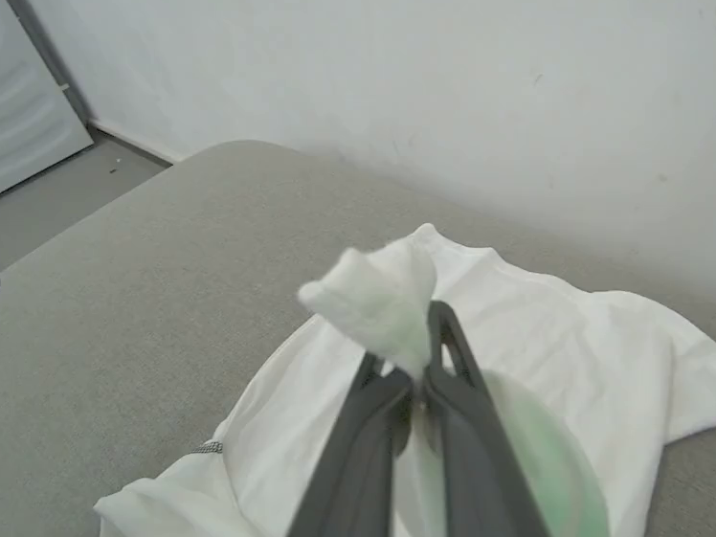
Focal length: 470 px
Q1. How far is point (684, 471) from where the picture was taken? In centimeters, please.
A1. approximately 28.5 cm

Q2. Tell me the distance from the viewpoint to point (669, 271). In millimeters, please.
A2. approximately 513 mm

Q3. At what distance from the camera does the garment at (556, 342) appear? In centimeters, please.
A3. approximately 37.2 cm

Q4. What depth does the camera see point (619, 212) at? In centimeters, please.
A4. approximately 51.5 cm

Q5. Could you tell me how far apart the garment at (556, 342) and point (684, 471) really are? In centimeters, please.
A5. approximately 12.5 cm

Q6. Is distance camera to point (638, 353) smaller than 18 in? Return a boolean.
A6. true

